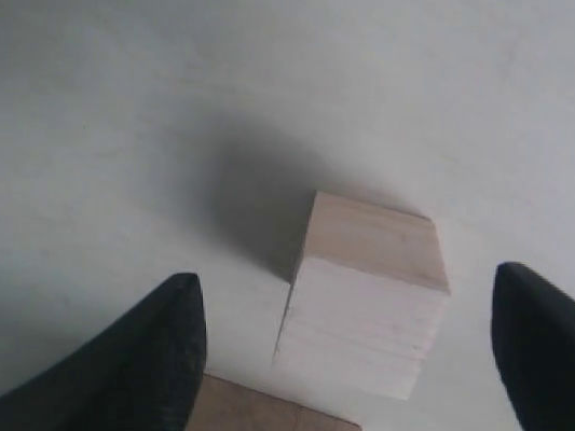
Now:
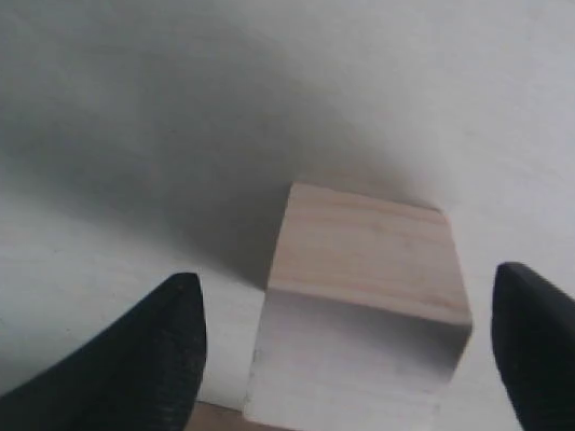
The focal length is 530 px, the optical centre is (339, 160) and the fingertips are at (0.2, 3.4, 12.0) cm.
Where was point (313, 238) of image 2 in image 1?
[334, 229]
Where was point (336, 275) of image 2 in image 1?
[351, 253]
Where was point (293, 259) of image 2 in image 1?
[320, 241]
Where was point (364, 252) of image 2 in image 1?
[371, 241]
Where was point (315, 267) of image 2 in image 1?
[336, 248]
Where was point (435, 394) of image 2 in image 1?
[422, 349]
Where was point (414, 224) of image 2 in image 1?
[408, 226]
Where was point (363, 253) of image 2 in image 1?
[370, 242]
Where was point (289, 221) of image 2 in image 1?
[316, 216]
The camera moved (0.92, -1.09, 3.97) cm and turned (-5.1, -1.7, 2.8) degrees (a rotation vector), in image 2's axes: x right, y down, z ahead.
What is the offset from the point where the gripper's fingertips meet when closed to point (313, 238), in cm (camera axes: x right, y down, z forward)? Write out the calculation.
Same point in image 1: (334, 229)
Lens distortion: small
With the camera's turn undone = (334, 229) rotated by (5.1, 1.7, -2.8) degrees = (352, 181)
Parallax in y = 181 - 238 = -57 px
Pixels from centre = 181 - 160 = 21 px
Depth = (focal length * move down - pixels from centre * move ahead) / parallax = (530 * (-1.09) - 21 * 3.97) / (-57) = (-577.7 - 83.37) / (-57) = -661.07 / (-57) = 11.6 cm
Right of the camera = (x - centre x) * depth / focal length = (313 - 339) * 11.6 / 530 = -0.6 cm
Down from the camera = (y - centre y) * depth / focal length = (238 - 160) * 11.6 / 530 = 1.7 cm
From the fingertips = (right, down, depth) - fingertips = (-0.6, 1.7, 11.6) - (0.2, 3.4, 12.0) = (-0.8, -1.7, -0.4) cm
Between the fingers? maybe
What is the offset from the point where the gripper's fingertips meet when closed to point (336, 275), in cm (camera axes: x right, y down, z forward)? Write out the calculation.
Same point in image 1: (351, 253)
Lens distortion: small
With the camera's turn undone = (351, 253) rotated by (5.1, 1.7, -2.8) degrees = (370, 204)
Parallax in y = 204 - 275 = -71 px
Pixels from centre = 204 - 160 = 44 px
Depth = (focal length * move down - pixels from centre * move ahead) / parallax = (530 * (-1.09) - 44 * 3.97) / (-71) = (-577.7 - 174.68) / (-71) = -752.38 / (-71) = 10.6 cm
Right of the camera = (x - centre x) * depth / focal length = (336 - 339) * 10.6 / 530 = -0.1 cm
Down from the camera = (y - centre y) * depth / focal length = (275 - 160) * 10.6 / 530 = 2.3 cm
From the fingertips = (right, down, depth) - fingertips = (-0.1, 2.3, 10.6) - (0.2, 3.4, 12.0) = (-0.3, -1.1, -1.4) cm
Between the fingers? maybe
